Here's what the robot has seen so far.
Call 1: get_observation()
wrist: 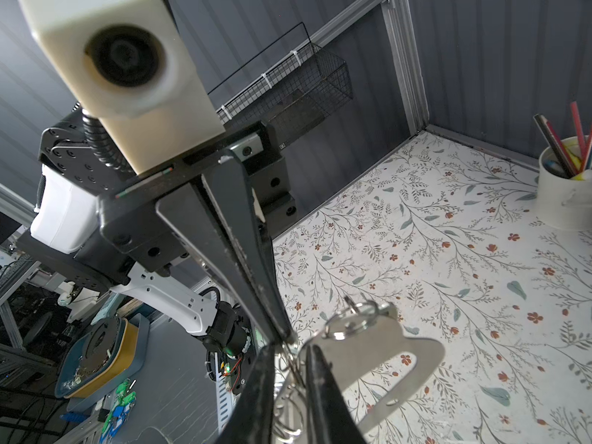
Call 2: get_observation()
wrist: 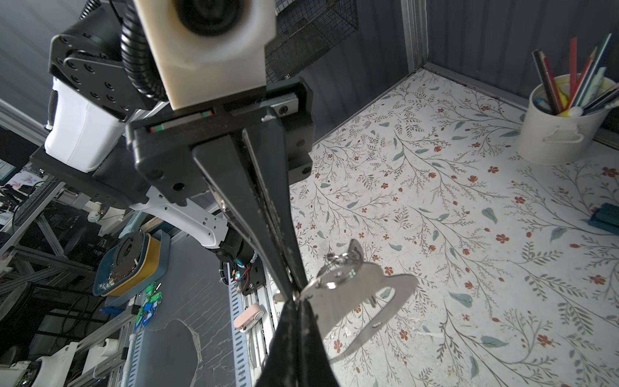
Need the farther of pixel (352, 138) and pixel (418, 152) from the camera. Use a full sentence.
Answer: Depth comparison of pixel (352, 138) and pixel (418, 152): the farther is pixel (352, 138).
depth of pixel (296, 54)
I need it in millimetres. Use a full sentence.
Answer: The distance from the camera to pixel (296, 54) is 506 mm.
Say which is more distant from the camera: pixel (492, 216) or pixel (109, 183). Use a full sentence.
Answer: Of pixel (492, 216) and pixel (109, 183), the one with the larger depth is pixel (492, 216).
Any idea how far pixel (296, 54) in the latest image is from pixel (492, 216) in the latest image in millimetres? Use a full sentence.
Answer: Measured in 3D, the distance from pixel (296, 54) in the latest image to pixel (492, 216) in the latest image is 515 mm.
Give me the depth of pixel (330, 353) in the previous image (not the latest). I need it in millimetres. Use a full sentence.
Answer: From where the picture was taken, pixel (330, 353) in the previous image (not the latest) is about 102 mm away.
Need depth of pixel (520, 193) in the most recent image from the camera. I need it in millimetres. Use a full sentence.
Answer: From where the picture was taken, pixel (520, 193) in the most recent image is about 407 mm away.
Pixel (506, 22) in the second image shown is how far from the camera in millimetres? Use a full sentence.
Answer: From where the picture was taken, pixel (506, 22) in the second image shown is about 464 mm away.
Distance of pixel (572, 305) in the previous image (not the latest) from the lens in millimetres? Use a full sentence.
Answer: Measured from the camera, pixel (572, 305) in the previous image (not the latest) is 380 mm away.
